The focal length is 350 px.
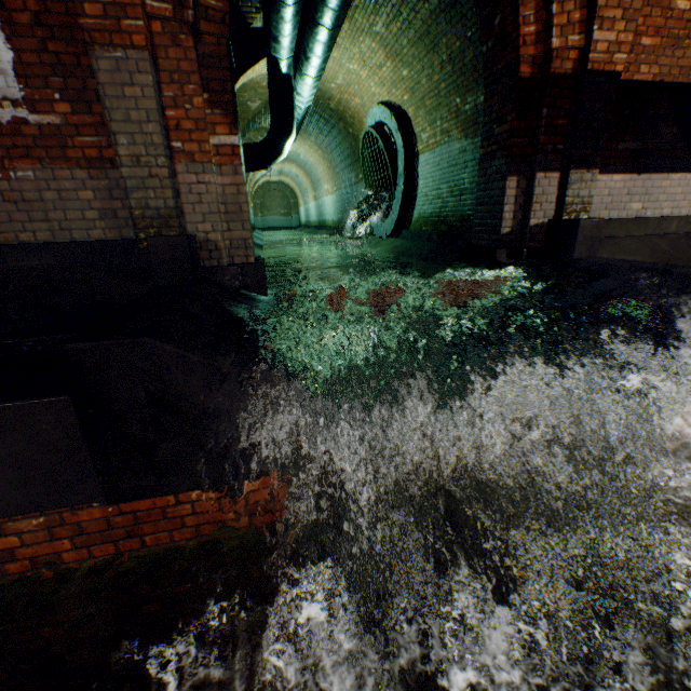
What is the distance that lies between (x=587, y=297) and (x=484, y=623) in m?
3.60

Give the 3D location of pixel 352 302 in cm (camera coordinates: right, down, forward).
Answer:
(9, -55, 447)

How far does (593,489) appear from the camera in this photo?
122 inches

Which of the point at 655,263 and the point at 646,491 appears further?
the point at 655,263

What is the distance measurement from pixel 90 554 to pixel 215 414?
1303 millimetres

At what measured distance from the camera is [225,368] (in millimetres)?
1899

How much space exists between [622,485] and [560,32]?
474 cm

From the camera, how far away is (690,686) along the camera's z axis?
4.10 metres

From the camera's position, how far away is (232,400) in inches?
77.5

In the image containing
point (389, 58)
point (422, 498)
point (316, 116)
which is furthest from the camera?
point (316, 116)

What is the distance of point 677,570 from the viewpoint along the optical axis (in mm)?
3895

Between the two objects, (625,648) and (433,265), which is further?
(433,265)

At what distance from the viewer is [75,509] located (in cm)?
207

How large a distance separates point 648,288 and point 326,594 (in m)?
3.82

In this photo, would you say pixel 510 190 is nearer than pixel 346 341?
No

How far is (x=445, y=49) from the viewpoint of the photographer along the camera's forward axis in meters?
6.00

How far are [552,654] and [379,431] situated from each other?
3.96 metres

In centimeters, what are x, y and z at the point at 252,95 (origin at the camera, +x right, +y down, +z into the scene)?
(-288, -770, 1065)

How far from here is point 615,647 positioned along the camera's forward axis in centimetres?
417

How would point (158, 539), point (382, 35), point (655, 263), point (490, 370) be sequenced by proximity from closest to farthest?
point (158, 539)
point (490, 370)
point (655, 263)
point (382, 35)

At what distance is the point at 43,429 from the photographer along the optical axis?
1.82 metres

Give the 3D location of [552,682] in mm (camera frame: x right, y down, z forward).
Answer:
(940, 1534, 1571)

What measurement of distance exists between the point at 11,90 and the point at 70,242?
4.29ft
